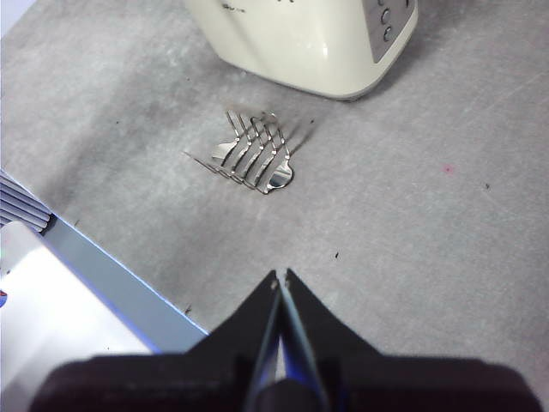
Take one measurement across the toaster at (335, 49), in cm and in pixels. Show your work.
Physical span: about 22.9 cm
Endpoints: (214, 49), (401, 49)
Apparent span = 401 - 214 = 187 px
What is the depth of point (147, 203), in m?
0.475
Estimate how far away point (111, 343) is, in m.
0.407
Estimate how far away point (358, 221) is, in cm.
37.5
